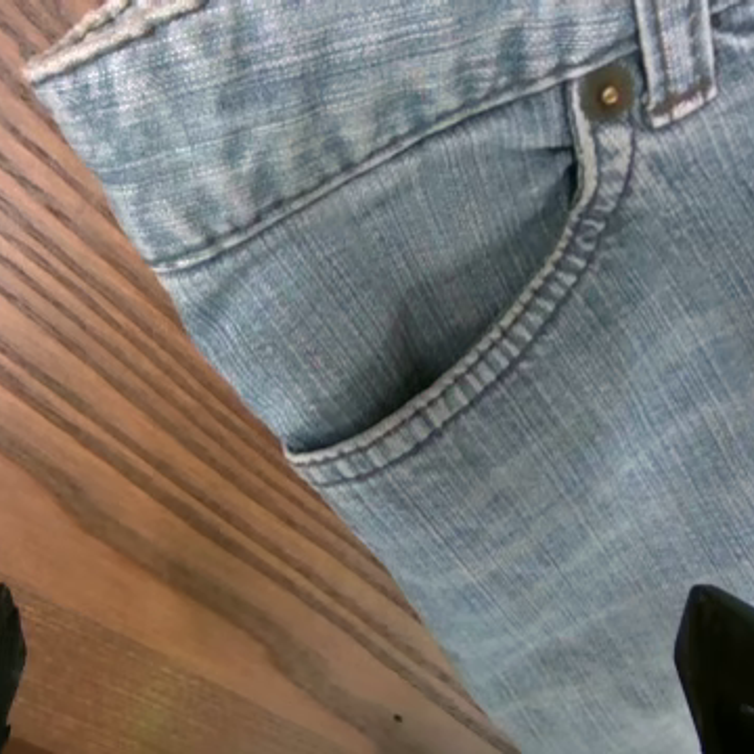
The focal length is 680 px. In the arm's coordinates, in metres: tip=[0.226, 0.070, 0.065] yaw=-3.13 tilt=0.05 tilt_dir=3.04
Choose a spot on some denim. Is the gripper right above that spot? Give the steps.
Denim: pixel (616, 344)
Where the gripper would land: (336, 390)
Offset right in the picture ≈ 0.065 m
Offset up in the picture ≈ 0.009 m
Picture right, in the arm's axes = (cos(yaw), sin(yaw)) = (cos(-3.13), sin(-3.13)) = (-1.000, -0.012)
Picture up, in the arm's axes = (-sin(yaw), cos(yaw)) = (0.012, -1.000)
Move = offset right · picture right + offset up · picture up = 0.065 · (-1.000, -0.012) + 0.009 · (0.012, -1.000) = (-0.065, -0.010) m
Goal = tip + move = (0.226, 0.070) + (-0.065, -0.010) = (0.161, 0.060) m
Distance to move = √((-0.065)² + (-0.010)²) = 0.066 m
Lined up (within 0.02 m)? 0.066 ≥ 0.02, so no
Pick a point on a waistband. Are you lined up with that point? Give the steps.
Waistband: pixel (231, 103)
Where the gripper would land: (336, 390)
Offset right in the picture ≈ -0.019 m
Offset up in the picture ≈ 0.062 m
Picture right, in the arm's axes = (cos(yaw), sin(yaw)) = (cos(-3.13), sin(-3.13)) = (-1.000, -0.012)
Picture up, in the arm's axes = (-sin(yaw), cos(yaw)) = (0.012, -1.000)
Move = offset right · picture right + offset up · picture up = -0.019 · (-1.000, -0.012) + 0.062 · (0.012, -1.000) = (0.020, -0.062) m
Goal = tip + move = (0.226, 0.070) + (0.020, -0.062) = (0.246, 0.008) m
Distance to move = √(0.020² + (-0.062)²) = 0.065 m
Lined up (within 0.02 m)? 0.065 ≥ 0.02, so no
